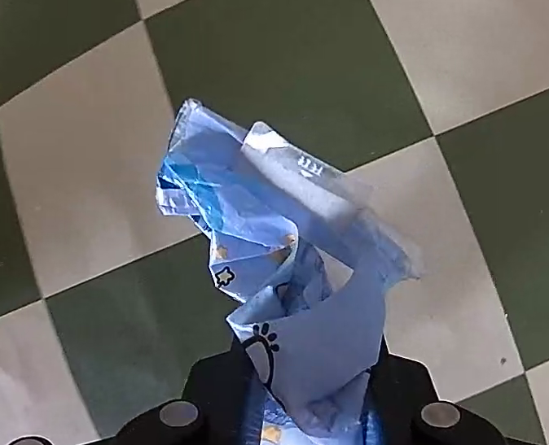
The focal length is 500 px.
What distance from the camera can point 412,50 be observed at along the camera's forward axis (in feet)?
0.70

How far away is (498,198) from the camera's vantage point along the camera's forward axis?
205mm

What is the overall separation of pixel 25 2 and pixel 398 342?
27.4 cm

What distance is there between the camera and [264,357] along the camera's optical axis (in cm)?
9.7

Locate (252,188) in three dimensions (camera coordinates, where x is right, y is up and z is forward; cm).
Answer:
(-0.5, 0.8, 12.3)

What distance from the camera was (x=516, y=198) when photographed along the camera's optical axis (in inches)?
8.02

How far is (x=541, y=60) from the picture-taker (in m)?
0.20

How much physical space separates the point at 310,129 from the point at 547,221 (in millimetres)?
115

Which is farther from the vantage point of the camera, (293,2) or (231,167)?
(293,2)

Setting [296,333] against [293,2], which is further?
[293,2]

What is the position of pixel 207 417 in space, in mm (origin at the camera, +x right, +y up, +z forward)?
(-12, -33, 81)

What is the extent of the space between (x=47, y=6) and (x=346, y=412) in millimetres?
264

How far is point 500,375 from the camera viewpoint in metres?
0.20

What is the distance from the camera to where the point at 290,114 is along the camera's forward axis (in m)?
0.22

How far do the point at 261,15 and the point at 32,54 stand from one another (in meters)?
0.13

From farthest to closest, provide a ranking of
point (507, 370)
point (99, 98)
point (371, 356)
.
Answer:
point (99, 98)
point (507, 370)
point (371, 356)

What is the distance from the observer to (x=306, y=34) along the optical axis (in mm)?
221
